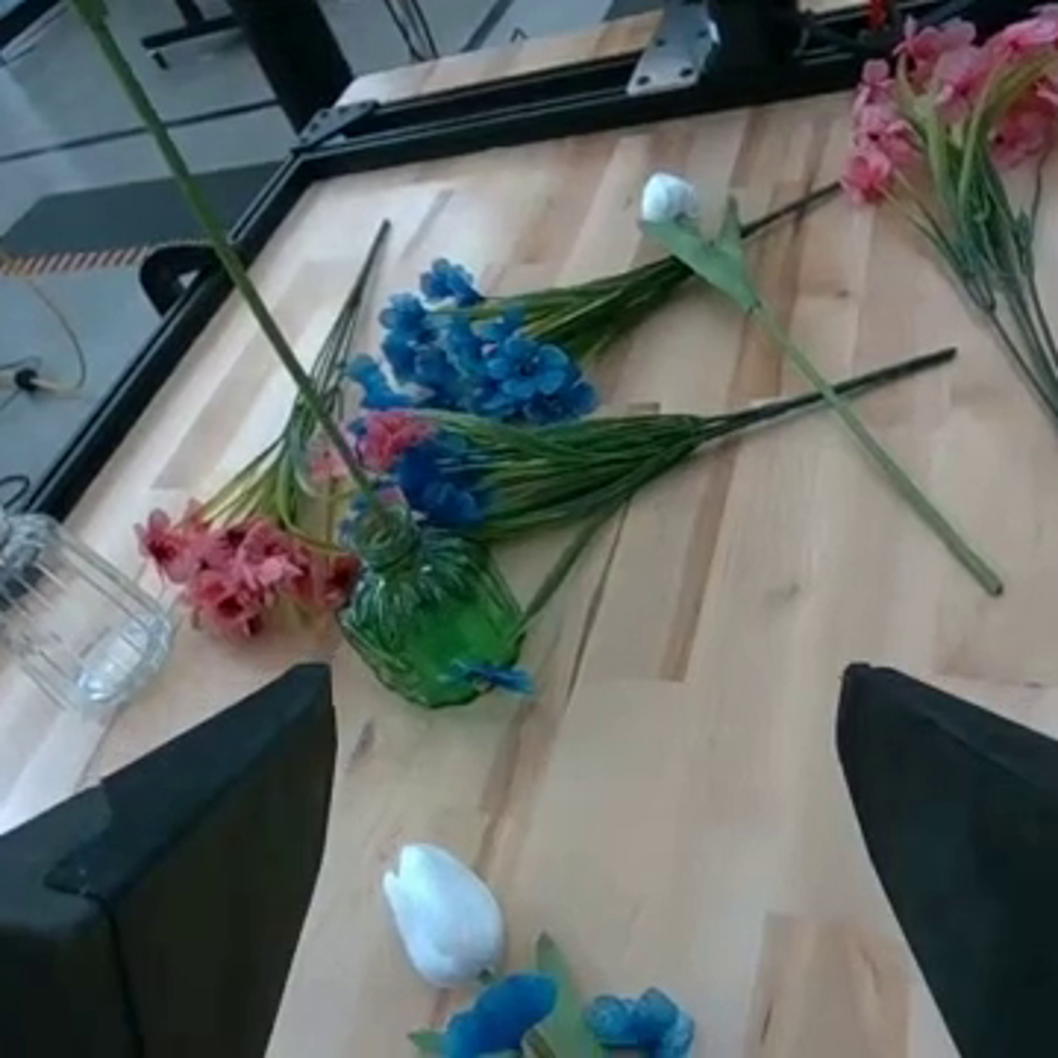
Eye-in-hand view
Prompt: What width must the gripper clear to close on the green vase?
Response: 7.0 cm

Prompt: Which one is closer up, the stem at (768, 321) or the white flower at (448, 915)?
Response: The white flower

